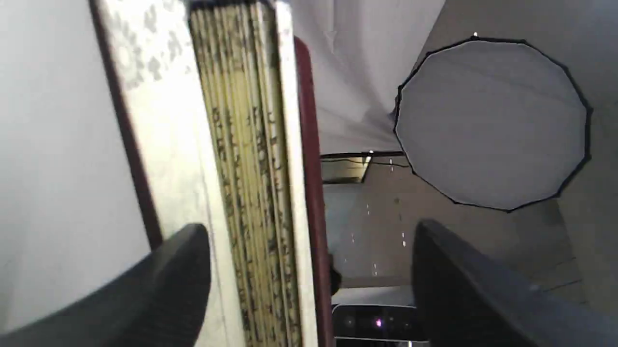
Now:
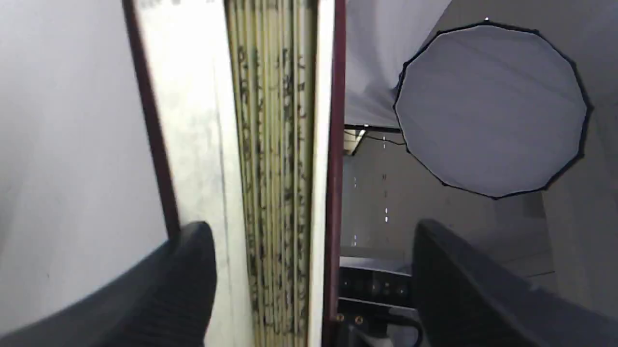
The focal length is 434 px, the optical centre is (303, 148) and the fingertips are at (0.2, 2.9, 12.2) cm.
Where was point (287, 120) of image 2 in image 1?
[263, 173]
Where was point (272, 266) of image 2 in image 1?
[264, 319]
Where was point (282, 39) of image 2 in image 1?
[250, 98]
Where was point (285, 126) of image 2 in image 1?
[262, 179]
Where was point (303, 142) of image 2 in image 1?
[281, 193]
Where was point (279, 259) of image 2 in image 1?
[270, 311]
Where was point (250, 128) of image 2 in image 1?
[230, 184]
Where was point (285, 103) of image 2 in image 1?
[260, 157]
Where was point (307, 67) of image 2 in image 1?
[277, 121]
